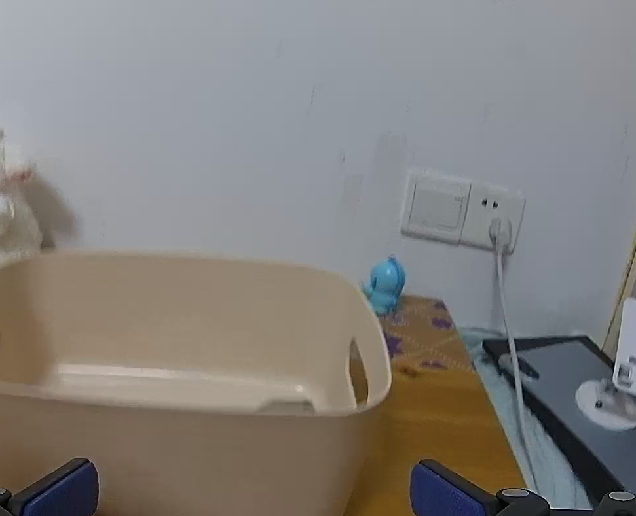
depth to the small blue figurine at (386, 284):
24.0 in
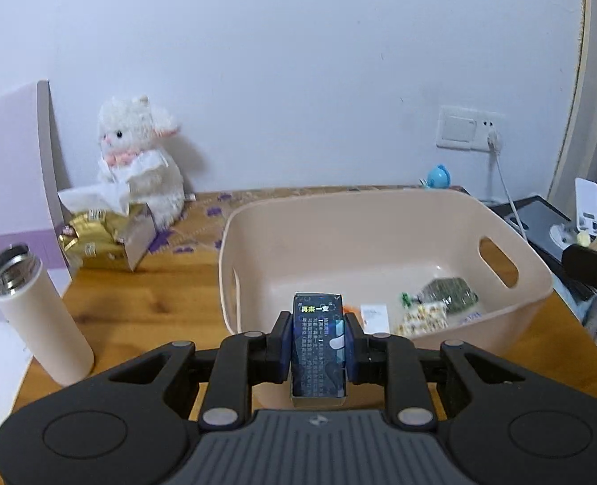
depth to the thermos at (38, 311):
9.1 in
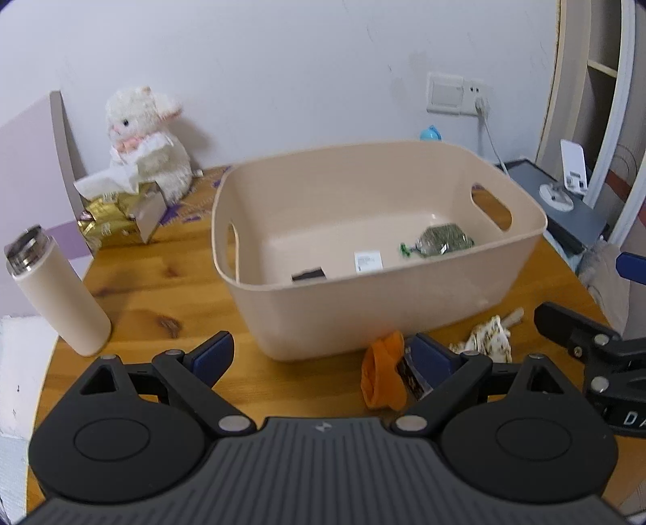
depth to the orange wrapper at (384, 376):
8.7 in
